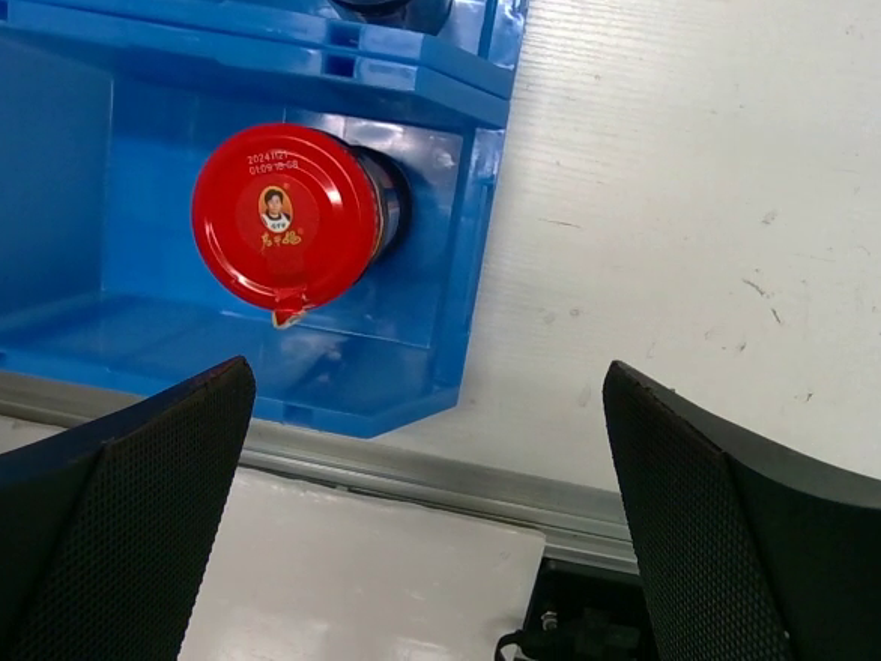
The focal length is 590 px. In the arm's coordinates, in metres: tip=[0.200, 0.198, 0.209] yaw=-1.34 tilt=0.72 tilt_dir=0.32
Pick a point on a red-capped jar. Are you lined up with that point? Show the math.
Red-capped jar: at (298, 209)
Spot straight below the gripper: (462, 292)
Offset right in the image ≈ -0.051 m
Offset up in the image ≈ 0.040 m
Image right, in the arm's axes = (cos(yaw), sin(yaw)) = (cos(-1.34), sin(-1.34)) = (0.229, -0.973)
Image up, in the arm's axes = (-sin(yaw), cos(yaw)) = (0.973, 0.229)
Move = offset right × image right + offset up × image up = -0.051 × (0.229, -0.973) + 0.040 × (0.973, 0.229) = (0.027, 0.059) m
New position = tip + move = (0.200, 0.198) + (0.027, 0.059) = (0.227, 0.257) m
Distance to move = √(0.027² + 0.059²) = 0.065 m
Lined up (within 0.02 m)? 0.065 ≥ 0.02, so no
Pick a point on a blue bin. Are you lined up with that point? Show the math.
Blue bin: at (101, 111)
Spot straight below the gripper: (462, 292)
Offset right in the image ≈ -0.206 m
Offset up in the image ≈ 0.091 m
Image right, in the arm's axes = (cos(yaw), sin(yaw)) = (cos(-1.34), sin(-1.34)) = (0.229, -0.973)
Image up, in the arm's axes = (-sin(yaw), cos(yaw)) = (0.973, 0.229)
Move = offset right × image right + offset up × image up = -0.206 × (0.229, -0.973) + 0.091 × (0.973, 0.229) = (0.041, 0.221) m
New position = tip + move = (0.200, 0.198) + (0.041, 0.221) = (0.241, 0.419) m
Distance to move = √(0.041² + 0.221²) = 0.225 m
Lined up (within 0.02 m)? 0.225 ≥ 0.02, so no
